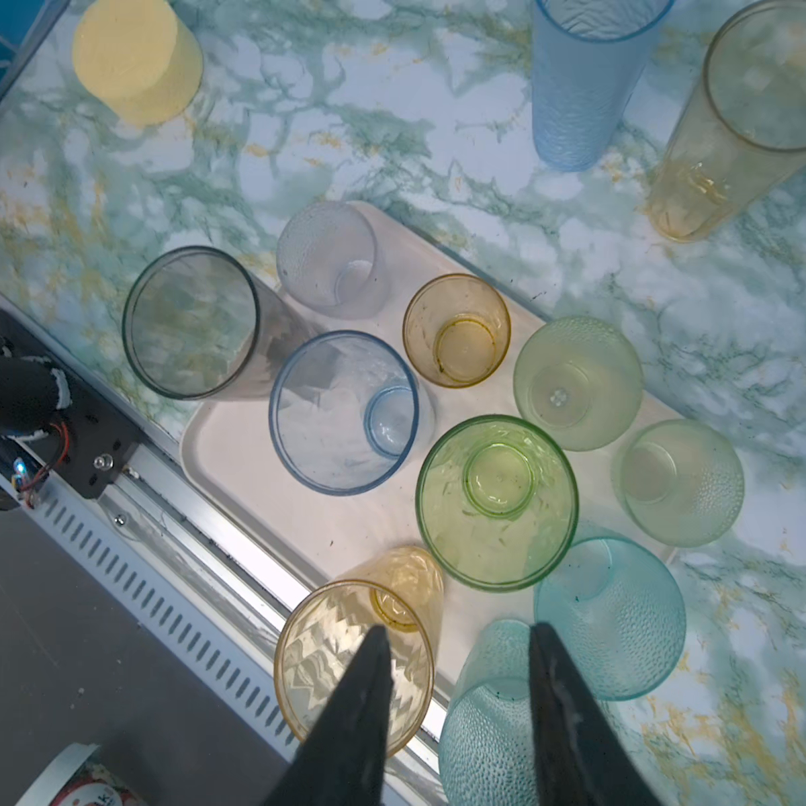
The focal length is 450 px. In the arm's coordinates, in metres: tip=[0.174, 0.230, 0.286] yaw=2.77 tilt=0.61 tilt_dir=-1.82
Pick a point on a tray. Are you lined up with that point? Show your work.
Tray: at (324, 532)
Spot straight below the gripper: (473, 534)
Error right in the picture: about -0.129 m
Error up in the picture: about -0.021 m
Picture right, in the arm's axes = (cos(yaw), sin(yaw)) = (cos(2.77), sin(2.77)) = (-0.932, 0.363)
Picture up, in the arm's axes = (-sin(yaw), cos(yaw)) = (-0.363, -0.932)
Move = error right * picture right + error up * picture up = -0.129 * (-0.932, 0.363) + (-0.021) * (-0.363, -0.932) = (0.128, -0.027) m
Target = tip + move = (0.174, 0.230) + (0.128, -0.027) = (0.302, 0.203) m
Distance to move = sqrt(0.128^2 + (-0.027)^2) = 0.131 m
Lined up (within 0.02 m)? 0.131 >= 0.02, so no
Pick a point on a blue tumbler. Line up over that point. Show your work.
Blue tumbler: at (571, 96)
Spot straight below the gripper: (473, 534)
Error right in the picture: about 0.064 m
Error up in the picture: about 0.250 m
Picture right, in the arm's axes = (cos(yaw), sin(yaw)) = (cos(2.77), sin(2.77)) = (-0.932, 0.363)
Picture up, in the arm's axes = (-sin(yaw), cos(yaw)) = (-0.363, -0.932)
Move = error right * picture right + error up * picture up = 0.064 * (-0.932, 0.363) + 0.250 * (-0.363, -0.932) = (-0.150, -0.210) m
Target = tip + move = (0.174, 0.230) + (-0.150, -0.210) = (0.024, 0.020) m
Distance to move = sqrt((-0.150)^2 + (-0.210)^2) = 0.258 m
Lined up to begin with (within 0.02 m)? 0.258 >= 0.02, so no
